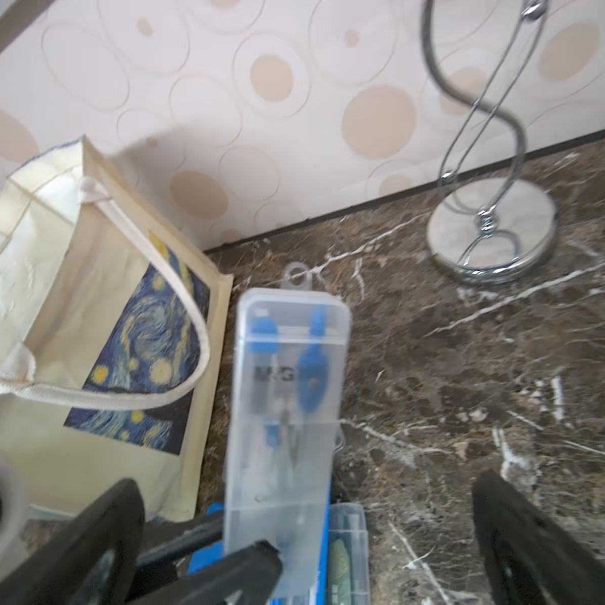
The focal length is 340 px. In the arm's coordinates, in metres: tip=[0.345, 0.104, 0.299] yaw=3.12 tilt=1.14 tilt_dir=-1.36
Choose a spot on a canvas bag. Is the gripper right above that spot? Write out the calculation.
Canvas bag: pixel (50, 328)
Spot straight below the gripper: (445, 541)
Gap right in the picture ≈ -0.249 m
Gap up in the picture ≈ 0.128 m
Picture right, in the arm's axes = (cos(yaw), sin(yaw)) = (cos(3.12), sin(3.12)) = (-1.000, 0.022)
Picture up, in the arm's axes = (-sin(yaw), cos(yaw)) = (-0.022, -1.000)
Move = gap right · picture right + gap up · picture up = -0.249 · (-1.000, 0.022) + 0.128 · (-0.022, -1.000) = (0.246, -0.133) m
Target = tip + move = (0.345, 0.104) + (0.246, -0.133) = (0.591, -0.029) m
Length of the move = √(0.246² + (-0.133)²) = 0.280 m
Lined up (within 0.02 m)? 0.280 ≥ 0.02, so no
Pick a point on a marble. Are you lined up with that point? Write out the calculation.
Marble: pixel (601, 379)
Spot straight below the gripper: (445, 541)
Gap right in the picture ≈ 0.162 m
Gap up in the picture ≈ 0.114 m
Picture right, in the arm's axes = (cos(yaw), sin(yaw)) = (cos(3.12), sin(3.12)) = (-1.000, 0.022)
Picture up, in the arm's axes = (-sin(yaw), cos(yaw)) = (-0.022, -1.000)
Move = gap right · picture right + gap up · picture up = 0.162 · (-1.000, 0.022) + 0.114 · (-0.022, -1.000) = (-0.165, -0.110) m
Target = tip + move = (0.345, 0.104) + (-0.165, -0.110) = (0.180, -0.006) m
Length of the move = √((-0.165)² + (-0.110)²) = 0.198 m
Lined up (within 0.02 m)? 0.198 ≥ 0.02, so no
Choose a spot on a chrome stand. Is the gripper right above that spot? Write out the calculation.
Chrome stand: pixel (487, 244)
Spot straight below the gripper: (445, 541)
Gap right in the picture ≈ 0.110 m
Gap up in the picture ≈ 0.271 m
Picture right, in the arm's axes = (cos(yaw), sin(yaw)) = (cos(3.12), sin(3.12)) = (-1.000, 0.022)
Picture up, in the arm's axes = (-sin(yaw), cos(yaw)) = (-0.022, -1.000)
Move = gap right · picture right + gap up · picture up = 0.110 · (-1.000, 0.022) + 0.271 · (-0.022, -1.000) = (-0.116, -0.269) m
Target = tip + move = (0.345, 0.104) + (-0.116, -0.269) = (0.229, -0.165) m
Length of the move = √((-0.116)² + (-0.269)²) = 0.293 m
Lined up (within 0.02 m)? 0.293 ≥ 0.02, so no
